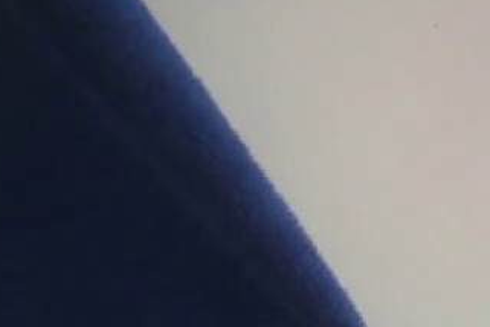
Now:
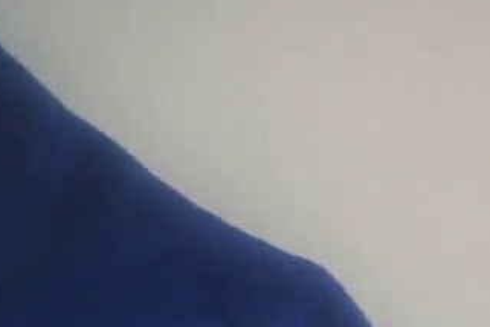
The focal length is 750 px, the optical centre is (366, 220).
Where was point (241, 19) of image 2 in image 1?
[284, 1]
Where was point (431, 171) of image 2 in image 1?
[424, 200]
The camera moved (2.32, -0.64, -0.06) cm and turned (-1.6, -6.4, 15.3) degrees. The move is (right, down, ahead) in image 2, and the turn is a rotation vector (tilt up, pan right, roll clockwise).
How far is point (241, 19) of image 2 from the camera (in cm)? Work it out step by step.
In image 1: (284, 1)
Lens distortion: small
Without the rotation = (284, 1) rotated by (1.6, 6.4, -15.3) degrees = (309, -1)
Parallax in x = 309 - 241 = 68 px
Pixels from centre = 309 - 366 = -57 px
Depth = (focal length * move right - pixels from centre * move ahead) / parallax = (750 * 2.32 - (-57) * (-0.06)) / 68 = (1740 - 3.42) / 68 = 1736.58 / 68 = 25.5 cm
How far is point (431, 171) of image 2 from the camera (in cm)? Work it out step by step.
In image 1: (424, 200)
Lens distortion: small
Without the rotation = (424, 200) rotated by (1.6, 6.4, -15.3) degrees = (498, 153)
Parallax in x = 498 - 431 = 67 px
Pixels from centre = 498 - 366 = 132 px
Depth = (focal length * move right - pixels from centre * move ahead) / parallax = (750 * 2.32 - 132 * (-0.06)) / 67 = (1740 - (-7.92)) / 67 = 1747.92 / 67 = 26.1 cm
